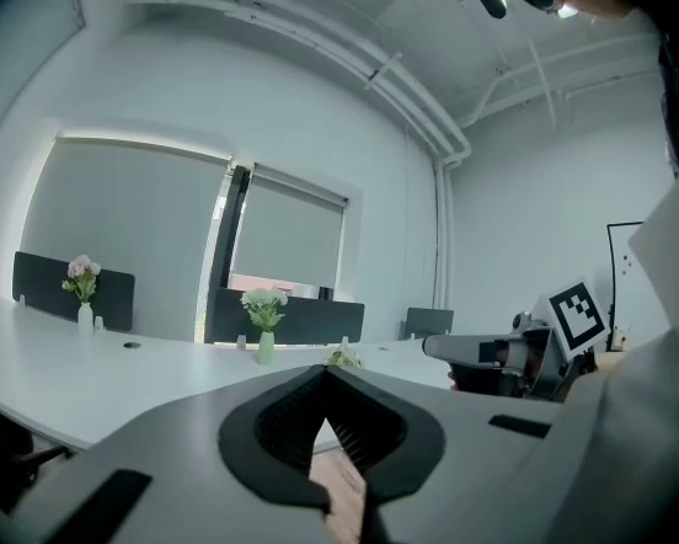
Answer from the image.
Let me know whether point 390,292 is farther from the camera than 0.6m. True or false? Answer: True.
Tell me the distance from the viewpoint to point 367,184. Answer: Close to 1.256m.
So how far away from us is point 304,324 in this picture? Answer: 0.870m, roughly.
